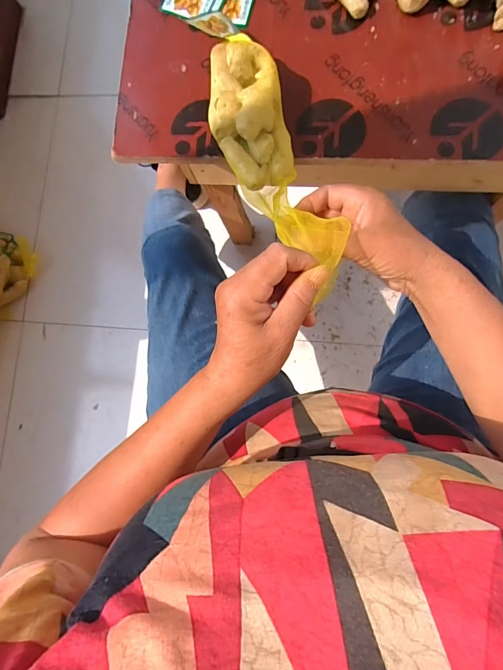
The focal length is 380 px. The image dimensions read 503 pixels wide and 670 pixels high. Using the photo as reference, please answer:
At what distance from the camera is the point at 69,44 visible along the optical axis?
44.00 inches

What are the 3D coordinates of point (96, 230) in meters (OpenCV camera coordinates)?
(-0.421, -0.285, 1.033)

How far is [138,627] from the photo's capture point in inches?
6.44

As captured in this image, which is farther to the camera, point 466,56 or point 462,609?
point 466,56

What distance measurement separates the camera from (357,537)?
0.611ft

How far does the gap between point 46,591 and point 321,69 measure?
20.07 inches

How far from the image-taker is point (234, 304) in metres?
0.26

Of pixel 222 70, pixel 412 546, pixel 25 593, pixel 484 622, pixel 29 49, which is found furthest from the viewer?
pixel 29 49

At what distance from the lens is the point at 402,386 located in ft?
1.49

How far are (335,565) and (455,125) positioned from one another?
1.371 ft

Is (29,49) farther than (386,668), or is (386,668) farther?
(29,49)

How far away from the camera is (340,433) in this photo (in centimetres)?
32.6

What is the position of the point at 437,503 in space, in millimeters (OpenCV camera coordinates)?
(93, 84, 190)

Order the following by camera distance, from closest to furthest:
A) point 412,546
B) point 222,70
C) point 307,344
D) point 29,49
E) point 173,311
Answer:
1. point 412,546
2. point 222,70
3. point 173,311
4. point 307,344
5. point 29,49

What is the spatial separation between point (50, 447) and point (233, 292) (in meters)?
0.82

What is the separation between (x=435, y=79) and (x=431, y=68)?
0.048 feet

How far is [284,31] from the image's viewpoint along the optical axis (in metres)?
0.42

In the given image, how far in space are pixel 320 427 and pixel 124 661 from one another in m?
0.22

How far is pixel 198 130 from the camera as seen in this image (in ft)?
1.36

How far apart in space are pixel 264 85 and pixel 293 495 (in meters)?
0.36

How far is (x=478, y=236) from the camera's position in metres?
0.50

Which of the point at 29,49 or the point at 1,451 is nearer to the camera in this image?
the point at 1,451

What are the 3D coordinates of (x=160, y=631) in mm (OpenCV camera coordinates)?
(-39, 126, 161)
